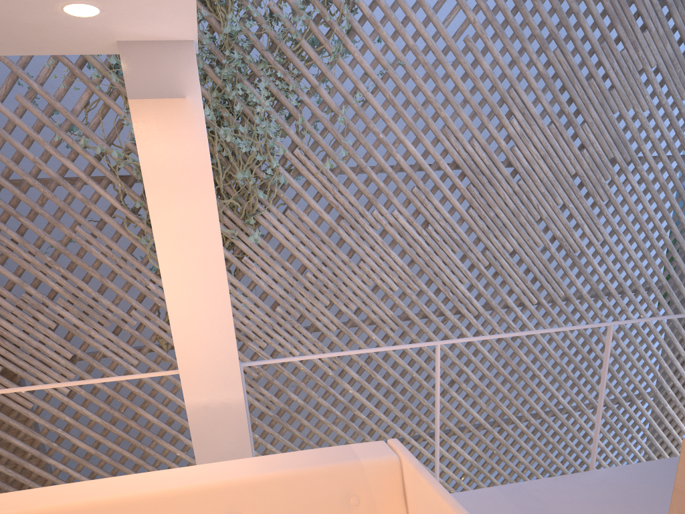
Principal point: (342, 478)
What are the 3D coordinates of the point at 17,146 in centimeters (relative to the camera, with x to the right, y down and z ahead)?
(-137, -140, 231)

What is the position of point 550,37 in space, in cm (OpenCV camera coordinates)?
(111, -234, 292)

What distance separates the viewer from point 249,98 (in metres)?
2.50

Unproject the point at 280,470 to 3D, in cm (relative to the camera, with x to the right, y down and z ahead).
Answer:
(-13, -2, 114)

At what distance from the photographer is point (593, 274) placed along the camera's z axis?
3.55 metres

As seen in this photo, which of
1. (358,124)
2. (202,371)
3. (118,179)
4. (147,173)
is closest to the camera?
(147,173)

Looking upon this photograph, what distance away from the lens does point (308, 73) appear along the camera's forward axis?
8.41 ft

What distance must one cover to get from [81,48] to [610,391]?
12.4 feet

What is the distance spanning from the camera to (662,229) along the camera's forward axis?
352cm

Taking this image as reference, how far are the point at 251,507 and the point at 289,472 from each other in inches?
4.2

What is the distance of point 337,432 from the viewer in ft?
10.8

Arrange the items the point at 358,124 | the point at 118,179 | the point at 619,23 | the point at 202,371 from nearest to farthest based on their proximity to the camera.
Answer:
1. the point at 202,371
2. the point at 118,179
3. the point at 619,23
4. the point at 358,124

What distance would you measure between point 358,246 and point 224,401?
1.89 m

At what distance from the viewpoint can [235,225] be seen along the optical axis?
2.75m

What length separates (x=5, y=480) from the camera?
2.87 meters

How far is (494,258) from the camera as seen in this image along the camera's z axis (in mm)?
3218

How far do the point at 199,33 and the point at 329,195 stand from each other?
2.77ft

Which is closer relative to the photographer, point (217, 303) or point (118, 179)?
point (217, 303)

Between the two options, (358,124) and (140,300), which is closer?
(140,300)

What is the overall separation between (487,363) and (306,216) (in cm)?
250

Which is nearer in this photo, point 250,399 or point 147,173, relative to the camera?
point 147,173

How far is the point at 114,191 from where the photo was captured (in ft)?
12.1

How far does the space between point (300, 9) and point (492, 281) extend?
64.3 inches
